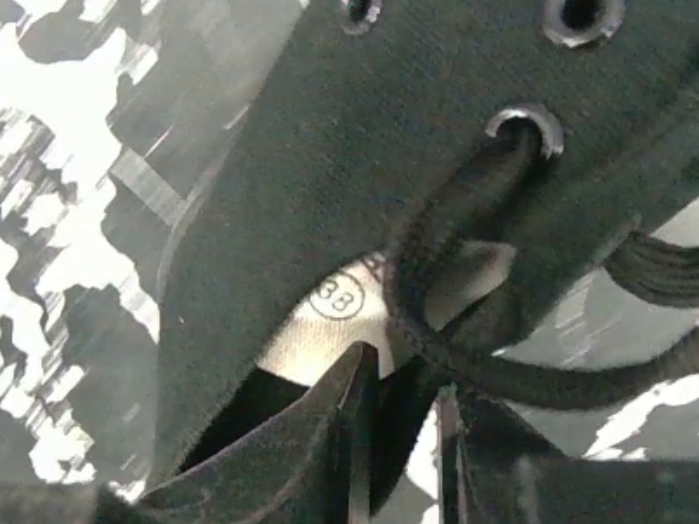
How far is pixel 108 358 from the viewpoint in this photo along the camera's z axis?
0.231 meters

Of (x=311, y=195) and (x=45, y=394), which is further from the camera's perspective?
(x=45, y=394)

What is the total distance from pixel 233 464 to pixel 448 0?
62 mm

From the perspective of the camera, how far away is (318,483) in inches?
3.42

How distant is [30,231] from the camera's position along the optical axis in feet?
0.689

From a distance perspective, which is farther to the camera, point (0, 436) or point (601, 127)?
point (0, 436)

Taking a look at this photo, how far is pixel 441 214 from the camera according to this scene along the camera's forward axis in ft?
0.332

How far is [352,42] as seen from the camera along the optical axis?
0.107 metres

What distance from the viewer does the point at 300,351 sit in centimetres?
13.2

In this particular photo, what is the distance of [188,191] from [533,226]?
11.0cm

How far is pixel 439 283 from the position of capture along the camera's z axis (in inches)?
4.16

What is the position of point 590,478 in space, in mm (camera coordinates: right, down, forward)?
(11, 10, 33)

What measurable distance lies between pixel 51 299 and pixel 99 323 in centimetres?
1.5

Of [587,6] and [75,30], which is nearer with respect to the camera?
[587,6]

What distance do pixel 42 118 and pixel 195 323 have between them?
0.073 metres

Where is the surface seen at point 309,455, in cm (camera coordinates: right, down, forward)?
(-0.4, 2.2, 8.8)

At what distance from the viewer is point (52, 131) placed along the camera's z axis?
0.189 metres
